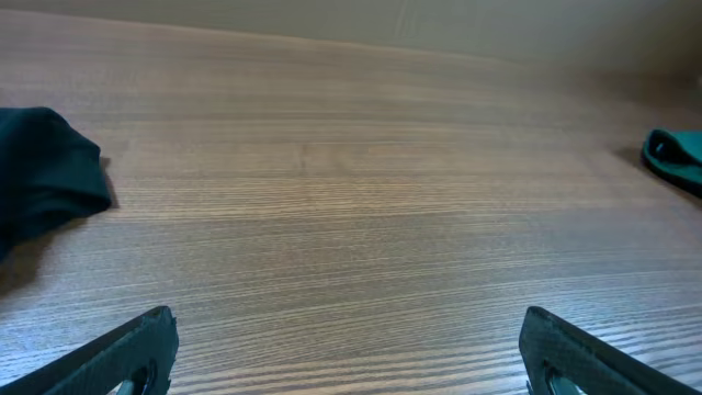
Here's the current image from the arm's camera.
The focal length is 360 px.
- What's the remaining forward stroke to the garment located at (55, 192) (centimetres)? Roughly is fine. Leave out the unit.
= 15
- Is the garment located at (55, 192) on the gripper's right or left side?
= left
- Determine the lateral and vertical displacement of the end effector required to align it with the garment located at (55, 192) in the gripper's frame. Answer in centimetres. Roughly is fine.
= left: 21; down: 3
